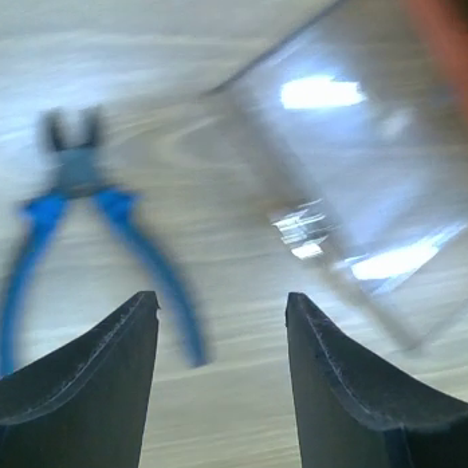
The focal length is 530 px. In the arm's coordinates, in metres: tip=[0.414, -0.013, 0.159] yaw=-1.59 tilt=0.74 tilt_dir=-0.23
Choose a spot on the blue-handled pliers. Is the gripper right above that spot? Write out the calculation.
Blue-handled pliers: at (79, 177)
Spot straight below the gripper: (180, 230)
Error right in the picture ≈ -0.052 m
Error up in the picture ≈ 0.030 m
Picture right, in the arm's axes = (cos(yaw), sin(yaw)) = (cos(-1.59), sin(-1.59)) = (-0.019, -1.000)
Picture up, in the arm's axes = (-sin(yaw), cos(yaw)) = (1.000, -0.019)
Move = error right × picture right + error up × picture up = -0.052 × (-0.019, -1.000) + 0.030 × (1.000, -0.019) = (0.031, 0.051) m
Goal = tip + move = (0.414, -0.013) + (0.031, 0.051) = (0.445, 0.038) m
Length of the move = √(0.031² + 0.051²) = 0.060 m
Lined up (within 0.02 m)? 0.060 ≥ 0.02, so no
